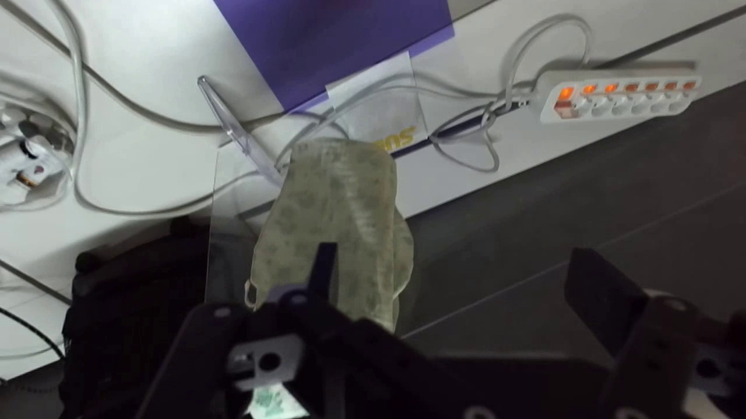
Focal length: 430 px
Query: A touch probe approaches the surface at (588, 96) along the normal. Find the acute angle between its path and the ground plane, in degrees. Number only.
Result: 86
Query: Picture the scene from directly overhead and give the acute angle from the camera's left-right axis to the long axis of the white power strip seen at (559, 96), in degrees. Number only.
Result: 6
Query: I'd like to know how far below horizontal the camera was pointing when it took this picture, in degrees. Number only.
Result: 43
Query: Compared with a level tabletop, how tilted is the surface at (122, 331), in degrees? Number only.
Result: 64
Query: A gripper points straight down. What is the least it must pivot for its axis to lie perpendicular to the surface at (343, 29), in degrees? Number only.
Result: 1
